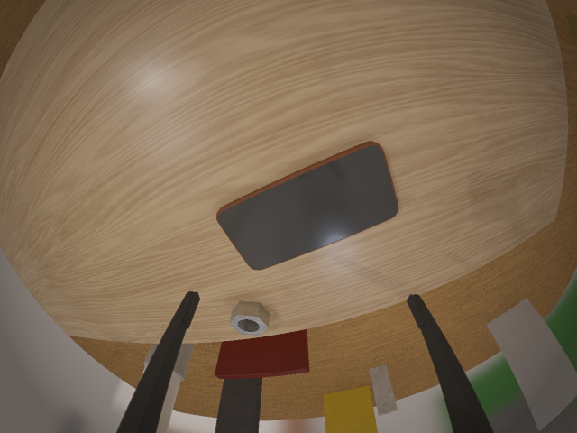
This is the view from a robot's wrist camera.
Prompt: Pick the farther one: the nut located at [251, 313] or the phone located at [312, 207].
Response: nut

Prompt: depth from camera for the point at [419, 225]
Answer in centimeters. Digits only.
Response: 19.0

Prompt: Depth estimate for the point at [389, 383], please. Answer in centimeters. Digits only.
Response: 162.9

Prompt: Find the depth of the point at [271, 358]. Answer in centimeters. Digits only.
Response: 122.5

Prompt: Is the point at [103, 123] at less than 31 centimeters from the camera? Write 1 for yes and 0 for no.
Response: 1

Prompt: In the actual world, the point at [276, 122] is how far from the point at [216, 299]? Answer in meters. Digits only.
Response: 0.195

